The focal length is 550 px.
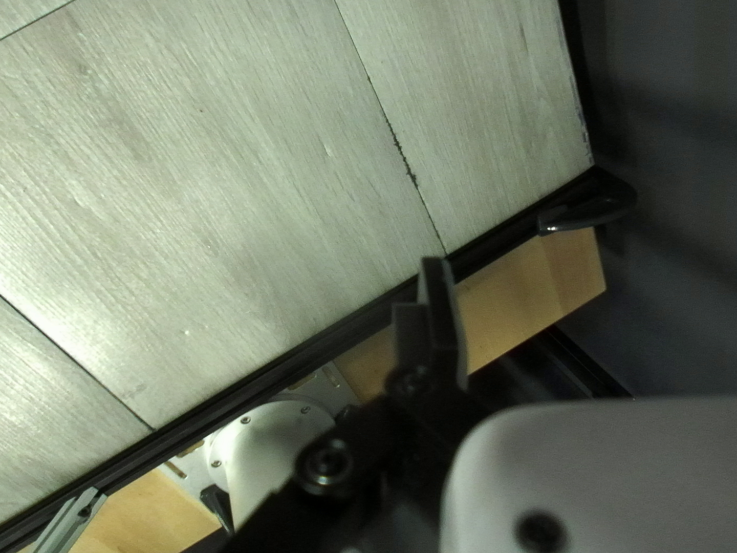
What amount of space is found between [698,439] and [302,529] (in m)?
0.061

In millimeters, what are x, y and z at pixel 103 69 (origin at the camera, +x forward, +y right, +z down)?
(352, -166, -130)

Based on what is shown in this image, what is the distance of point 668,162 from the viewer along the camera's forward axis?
1.609 feet

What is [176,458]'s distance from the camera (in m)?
0.518

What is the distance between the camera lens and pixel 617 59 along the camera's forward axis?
1.617 feet

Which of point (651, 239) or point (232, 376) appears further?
point (651, 239)

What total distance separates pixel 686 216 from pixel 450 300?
1.538 ft

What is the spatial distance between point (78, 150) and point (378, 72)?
21.4cm

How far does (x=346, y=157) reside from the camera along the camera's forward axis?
43.2 cm

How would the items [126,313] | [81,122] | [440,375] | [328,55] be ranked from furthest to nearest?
[126,313], [328,55], [81,122], [440,375]

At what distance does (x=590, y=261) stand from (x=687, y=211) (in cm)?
10.7

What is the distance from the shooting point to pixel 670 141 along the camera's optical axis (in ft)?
1.568

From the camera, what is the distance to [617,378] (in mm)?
774

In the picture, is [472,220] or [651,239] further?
[651,239]

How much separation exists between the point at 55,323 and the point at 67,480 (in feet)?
0.537

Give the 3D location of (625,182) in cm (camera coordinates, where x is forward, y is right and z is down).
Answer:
(51.6, 24.4, -8.9)

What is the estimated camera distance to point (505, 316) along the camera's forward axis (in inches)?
22.61

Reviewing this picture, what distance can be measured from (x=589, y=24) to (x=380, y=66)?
211mm

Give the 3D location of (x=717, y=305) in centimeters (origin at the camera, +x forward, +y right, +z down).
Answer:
(51.7, 33.3, 2.8)

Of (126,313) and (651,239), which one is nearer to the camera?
(126,313)

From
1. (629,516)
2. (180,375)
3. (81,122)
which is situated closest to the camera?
(629,516)

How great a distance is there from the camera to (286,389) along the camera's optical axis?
1.725 feet

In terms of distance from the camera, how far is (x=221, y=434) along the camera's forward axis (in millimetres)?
525
